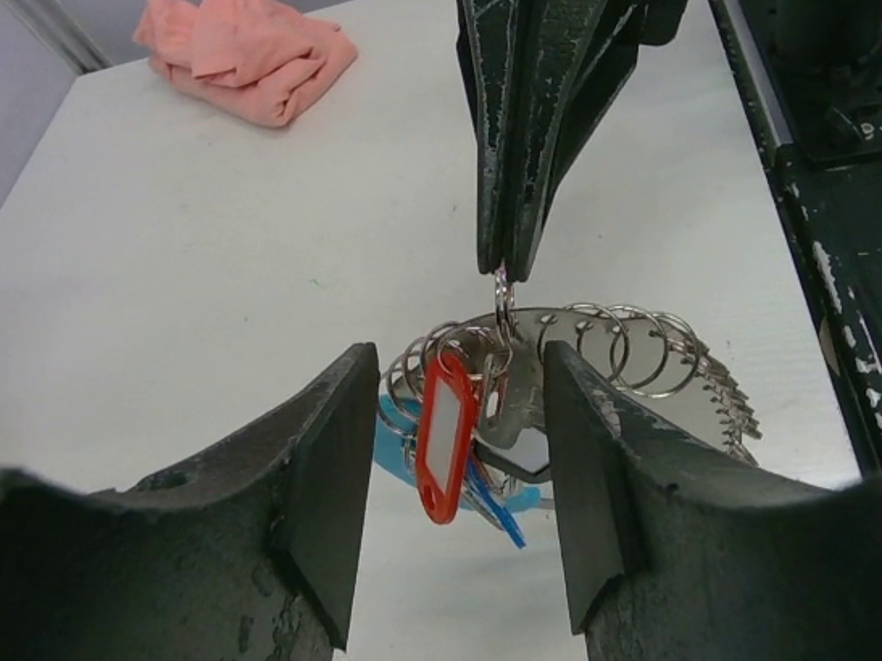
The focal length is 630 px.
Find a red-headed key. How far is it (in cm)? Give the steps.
Position in the image: (449, 403)
Opposite edges: (417, 433), (472, 440)
Apparent size = √((472 - 417)² + (440 - 433)²) = 55 px
Physical size ≈ 1.4 cm
Depth = focal length · physical size / apparent size = 630 · 1.4 / 55 = 16.0 cm
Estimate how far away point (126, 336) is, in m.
0.478
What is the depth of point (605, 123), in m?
0.458
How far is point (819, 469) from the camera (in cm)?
29.4
